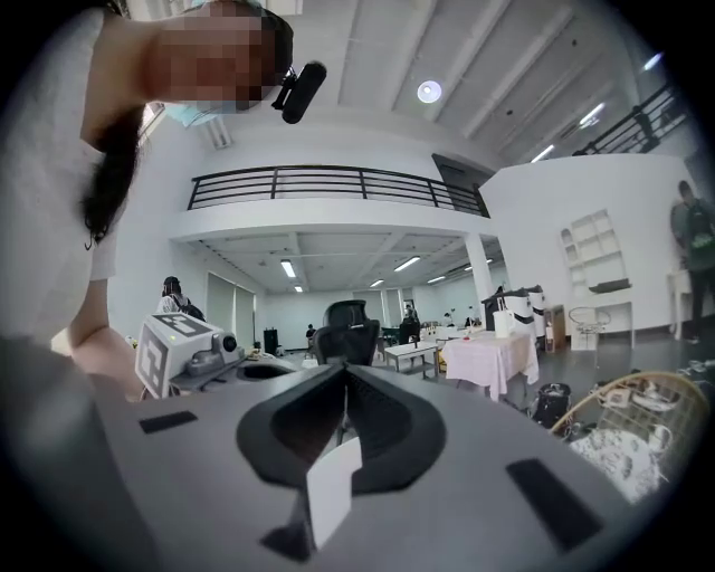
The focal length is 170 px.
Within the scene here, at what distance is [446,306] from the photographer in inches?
201.75

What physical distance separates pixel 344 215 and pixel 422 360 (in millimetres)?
2503

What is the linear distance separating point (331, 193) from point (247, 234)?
1.516m

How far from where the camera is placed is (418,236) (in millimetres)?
3385

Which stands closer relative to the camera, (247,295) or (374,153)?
(374,153)

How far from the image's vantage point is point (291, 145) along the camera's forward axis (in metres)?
2.693

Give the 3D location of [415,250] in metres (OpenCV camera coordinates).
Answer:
(1.648, -0.909, 4.145)

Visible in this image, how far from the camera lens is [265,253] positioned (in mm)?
3381

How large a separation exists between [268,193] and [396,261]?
3495 millimetres

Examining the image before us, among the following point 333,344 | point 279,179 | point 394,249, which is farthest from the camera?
point 394,249

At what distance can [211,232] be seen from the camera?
2.030 m

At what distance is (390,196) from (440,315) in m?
4.080

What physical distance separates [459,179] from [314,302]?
19.711 ft

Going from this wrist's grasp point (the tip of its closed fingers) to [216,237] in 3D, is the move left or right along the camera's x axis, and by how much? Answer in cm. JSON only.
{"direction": "left", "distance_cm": 210.3}

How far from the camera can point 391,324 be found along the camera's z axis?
5117 mm

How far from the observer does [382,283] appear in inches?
207.53

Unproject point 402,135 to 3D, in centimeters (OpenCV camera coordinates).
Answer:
(126.0, -366.9, 321.3)

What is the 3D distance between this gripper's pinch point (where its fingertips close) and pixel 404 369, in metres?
2.524

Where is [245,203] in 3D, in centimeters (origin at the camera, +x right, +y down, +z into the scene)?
(-157.7, -122.7, 213.2)

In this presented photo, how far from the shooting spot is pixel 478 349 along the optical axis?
1.136m

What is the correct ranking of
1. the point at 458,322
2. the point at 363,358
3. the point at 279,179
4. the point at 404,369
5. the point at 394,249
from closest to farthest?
the point at 363,358 → the point at 404,369 → the point at 279,179 → the point at 394,249 → the point at 458,322

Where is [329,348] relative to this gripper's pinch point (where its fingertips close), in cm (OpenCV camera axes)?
(-12.0, 30.5, 83.0)

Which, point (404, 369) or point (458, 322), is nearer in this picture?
point (404, 369)

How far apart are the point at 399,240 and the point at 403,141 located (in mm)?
2616

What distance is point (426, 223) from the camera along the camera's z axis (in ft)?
8.670

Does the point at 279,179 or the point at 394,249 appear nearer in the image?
the point at 279,179

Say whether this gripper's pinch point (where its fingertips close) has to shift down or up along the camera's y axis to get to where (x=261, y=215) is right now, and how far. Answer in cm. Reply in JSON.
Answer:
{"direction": "up", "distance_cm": 107.6}
